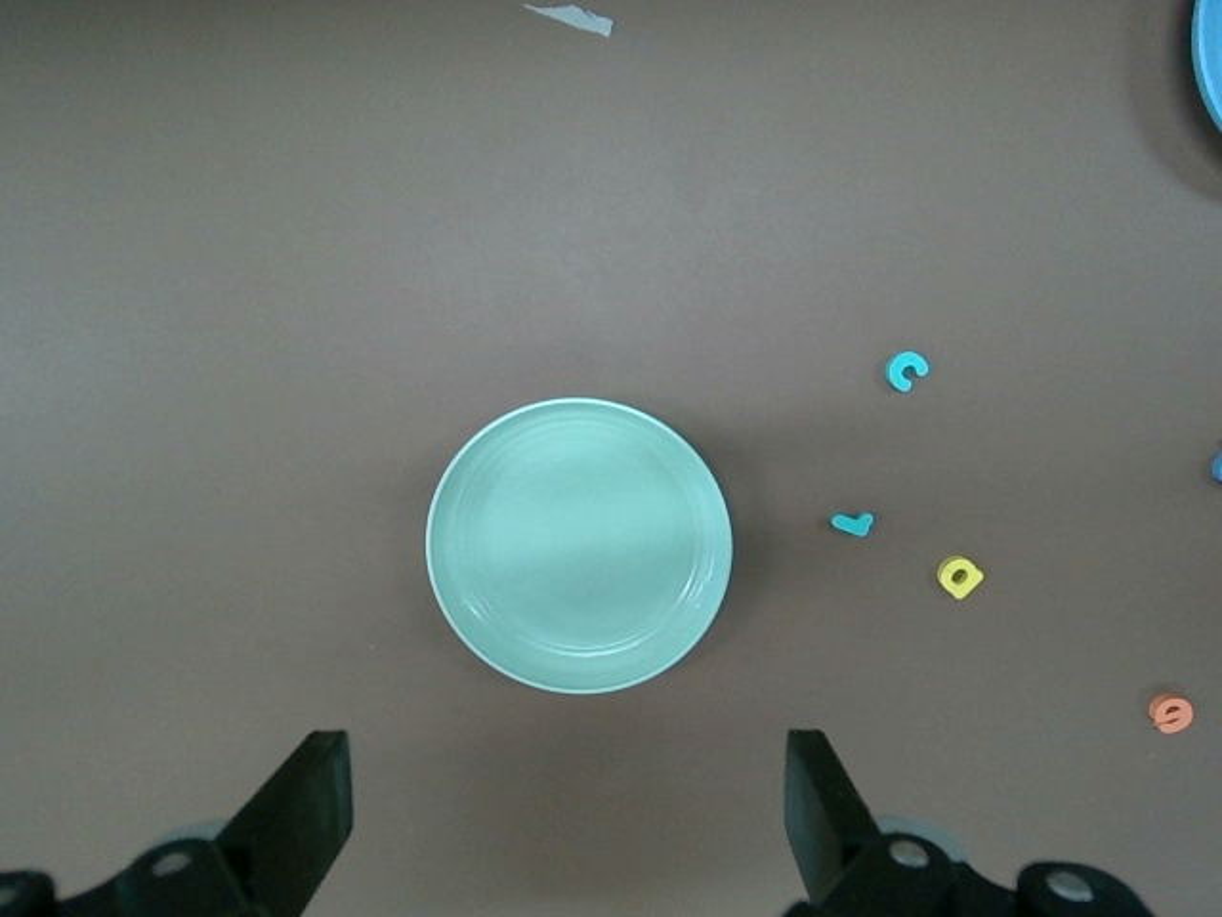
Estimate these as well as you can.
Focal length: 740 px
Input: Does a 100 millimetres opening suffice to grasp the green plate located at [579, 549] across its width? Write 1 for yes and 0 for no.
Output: 0
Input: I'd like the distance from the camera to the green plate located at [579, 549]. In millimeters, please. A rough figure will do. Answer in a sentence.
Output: I'd say 500 millimetres.
